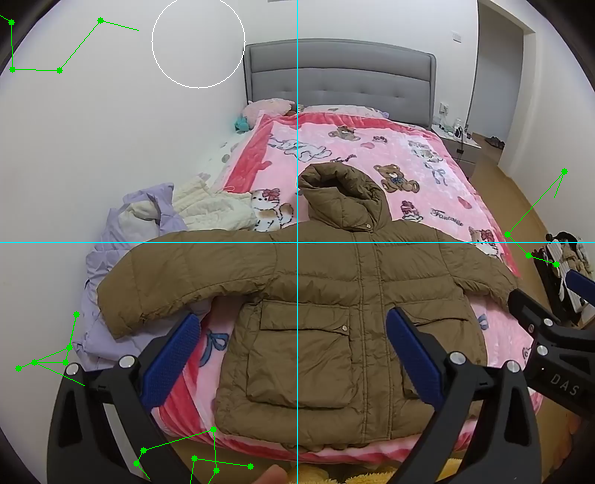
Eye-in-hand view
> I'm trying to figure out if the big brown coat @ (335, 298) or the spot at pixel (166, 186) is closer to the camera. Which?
It's the big brown coat @ (335, 298).
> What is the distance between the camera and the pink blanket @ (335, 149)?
42.8 inches.
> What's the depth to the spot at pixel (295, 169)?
The depth is 38.0 inches.
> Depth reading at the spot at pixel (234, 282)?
The camera is 17.2 inches from the spot at pixel (234, 282).
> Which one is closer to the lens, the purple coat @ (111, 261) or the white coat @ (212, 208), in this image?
the purple coat
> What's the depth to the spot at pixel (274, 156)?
Approximately 41.4 inches.
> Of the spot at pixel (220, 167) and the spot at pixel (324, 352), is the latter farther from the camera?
no
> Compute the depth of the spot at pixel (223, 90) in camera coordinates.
The spot at pixel (223, 90) sits about 46.8 inches away.
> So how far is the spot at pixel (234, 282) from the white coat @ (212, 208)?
Estimated: 15.6 inches.
